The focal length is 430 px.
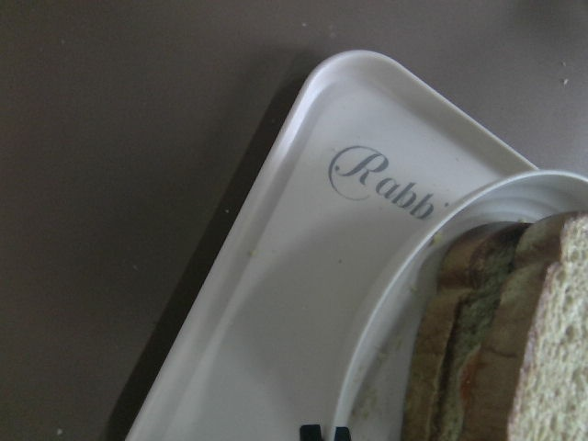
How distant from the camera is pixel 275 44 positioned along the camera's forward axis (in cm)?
18.8

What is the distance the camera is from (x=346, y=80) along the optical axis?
196mm

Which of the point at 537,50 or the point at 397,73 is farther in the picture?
the point at 537,50

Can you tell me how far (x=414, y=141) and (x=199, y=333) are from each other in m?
0.135

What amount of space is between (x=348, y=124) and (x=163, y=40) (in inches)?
3.40

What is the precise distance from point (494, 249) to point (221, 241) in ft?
0.368

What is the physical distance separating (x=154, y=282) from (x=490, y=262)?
135 mm

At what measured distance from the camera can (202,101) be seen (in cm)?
17.6

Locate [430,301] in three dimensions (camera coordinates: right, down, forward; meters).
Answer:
(0.060, 0.035, 0.187)

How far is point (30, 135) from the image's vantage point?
0.506 ft

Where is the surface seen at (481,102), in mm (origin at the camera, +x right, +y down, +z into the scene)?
(100, -64, 228)

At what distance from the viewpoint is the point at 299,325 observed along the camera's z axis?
18.9cm

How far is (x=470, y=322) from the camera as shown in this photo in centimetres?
17.0

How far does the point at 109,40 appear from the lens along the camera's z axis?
164 mm

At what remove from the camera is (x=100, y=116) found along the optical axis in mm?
163

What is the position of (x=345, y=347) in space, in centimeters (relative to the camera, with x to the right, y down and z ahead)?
(2.2, 5.4, 18.7)

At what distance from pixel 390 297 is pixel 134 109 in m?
0.129

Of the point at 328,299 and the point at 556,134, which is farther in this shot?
the point at 556,134

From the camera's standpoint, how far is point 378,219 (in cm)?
20.4

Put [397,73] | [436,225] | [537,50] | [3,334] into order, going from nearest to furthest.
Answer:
1. [3,334]
2. [436,225]
3. [397,73]
4. [537,50]

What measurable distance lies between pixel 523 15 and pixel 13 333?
0.954 ft

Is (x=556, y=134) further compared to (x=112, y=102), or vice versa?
(x=556, y=134)

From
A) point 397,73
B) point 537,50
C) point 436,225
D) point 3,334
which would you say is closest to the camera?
point 3,334
